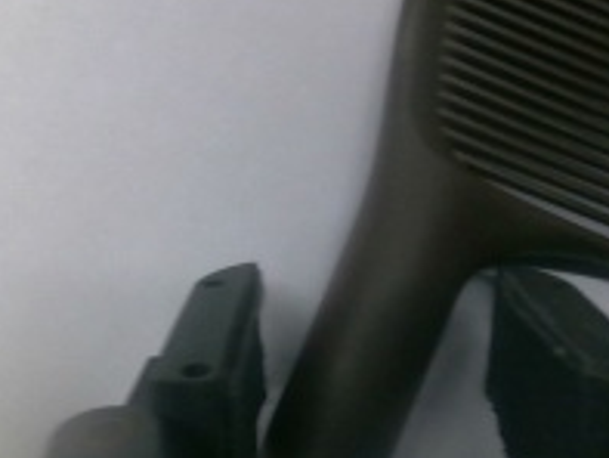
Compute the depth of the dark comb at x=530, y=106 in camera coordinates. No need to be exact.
Maybe 10 cm.

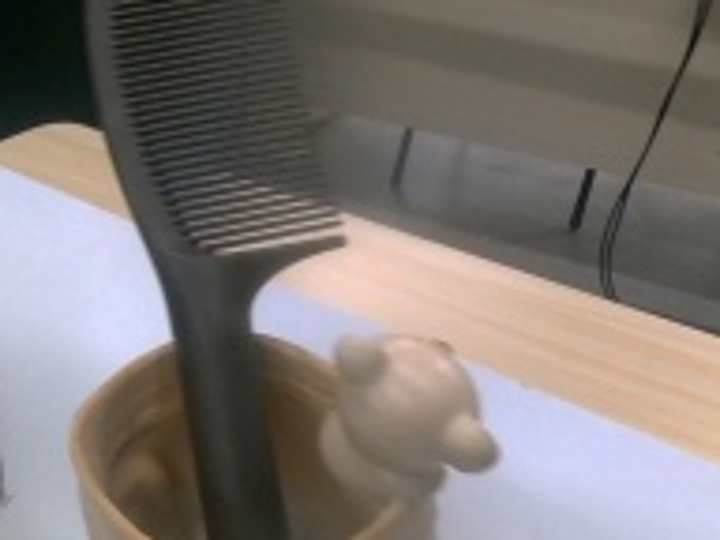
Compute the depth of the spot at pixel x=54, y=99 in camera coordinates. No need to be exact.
Maybe 146 cm.

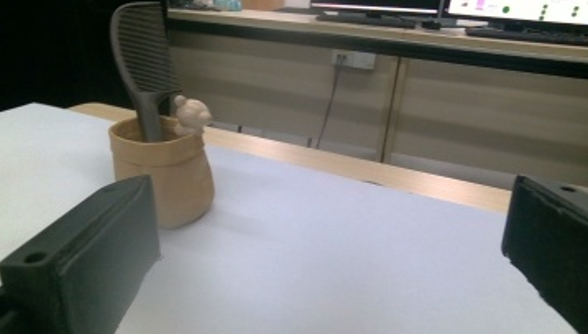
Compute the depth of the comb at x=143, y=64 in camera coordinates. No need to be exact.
Maybe 33 cm.

